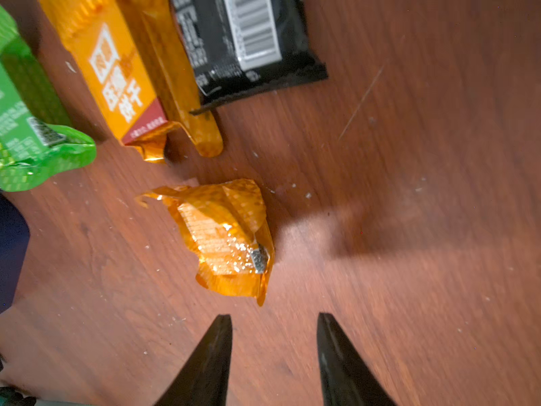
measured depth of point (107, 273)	0.173 m
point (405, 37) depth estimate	0.069 m
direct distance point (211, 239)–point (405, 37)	0.098 m
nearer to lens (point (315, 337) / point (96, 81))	point (96, 81)
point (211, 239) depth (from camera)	0.101 m
